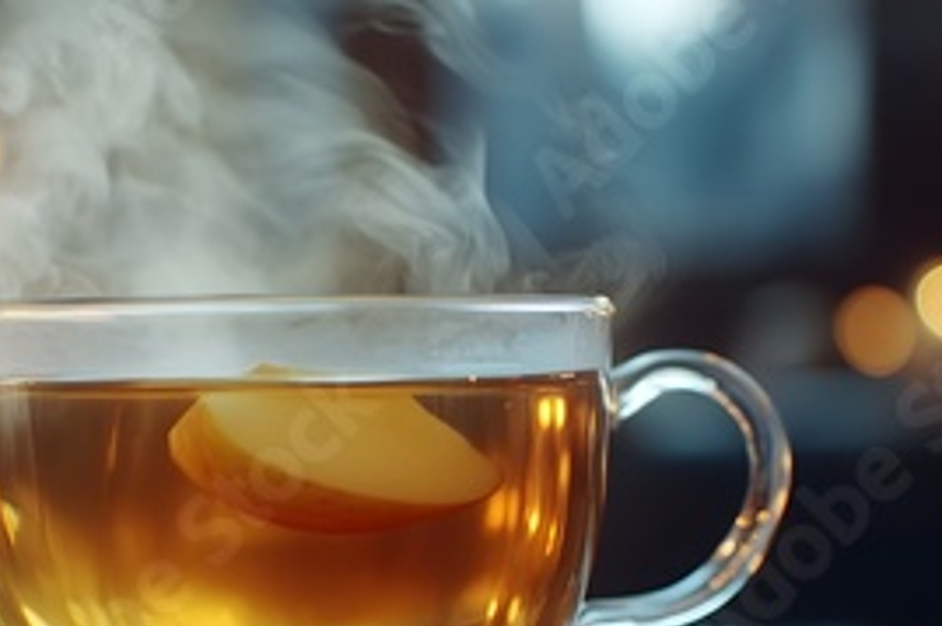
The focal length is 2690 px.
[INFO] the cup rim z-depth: 373 mm
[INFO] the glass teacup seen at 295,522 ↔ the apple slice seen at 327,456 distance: 10 mm
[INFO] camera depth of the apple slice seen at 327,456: 369 mm
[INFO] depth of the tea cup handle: 422 mm
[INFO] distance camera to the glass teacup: 369 mm
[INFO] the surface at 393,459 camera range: 372 mm
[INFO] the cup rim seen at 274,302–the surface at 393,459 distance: 27 mm
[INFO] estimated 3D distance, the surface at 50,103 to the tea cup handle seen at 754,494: 248 mm
